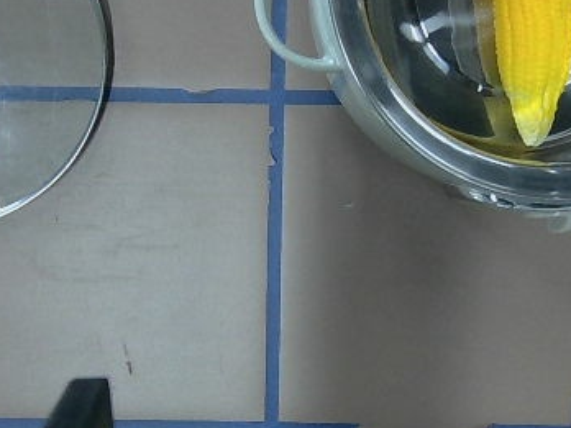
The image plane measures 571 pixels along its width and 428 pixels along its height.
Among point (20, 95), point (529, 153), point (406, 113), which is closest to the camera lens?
point (406, 113)

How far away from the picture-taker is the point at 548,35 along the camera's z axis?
0.413m

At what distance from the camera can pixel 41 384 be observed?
1.796ft

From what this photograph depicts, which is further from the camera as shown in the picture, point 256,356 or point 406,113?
point 256,356

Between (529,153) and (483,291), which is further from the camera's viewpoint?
(483,291)

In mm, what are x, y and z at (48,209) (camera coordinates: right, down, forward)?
(-163, -3, 526)

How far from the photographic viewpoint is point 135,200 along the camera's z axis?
0.525 m

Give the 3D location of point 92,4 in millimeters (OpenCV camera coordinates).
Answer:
(-126, -137, 501)

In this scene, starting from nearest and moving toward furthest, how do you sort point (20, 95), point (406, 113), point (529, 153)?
1. point (406, 113)
2. point (529, 153)
3. point (20, 95)

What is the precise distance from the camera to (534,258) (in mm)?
528

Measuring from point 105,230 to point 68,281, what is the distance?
4.6 centimetres

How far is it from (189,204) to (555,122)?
24.2 cm

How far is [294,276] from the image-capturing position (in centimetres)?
53.2

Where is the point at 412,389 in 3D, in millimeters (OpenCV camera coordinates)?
(90, 125, 545)

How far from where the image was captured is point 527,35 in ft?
1.363

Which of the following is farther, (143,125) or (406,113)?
(143,125)

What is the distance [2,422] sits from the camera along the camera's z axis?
1.813 feet

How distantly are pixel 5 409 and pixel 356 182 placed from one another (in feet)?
0.978

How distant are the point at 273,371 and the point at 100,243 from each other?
0.150 m

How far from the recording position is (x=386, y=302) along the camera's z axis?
0.535 meters

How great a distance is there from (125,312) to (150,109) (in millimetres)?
143

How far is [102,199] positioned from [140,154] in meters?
0.040

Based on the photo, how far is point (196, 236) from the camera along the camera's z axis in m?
0.528
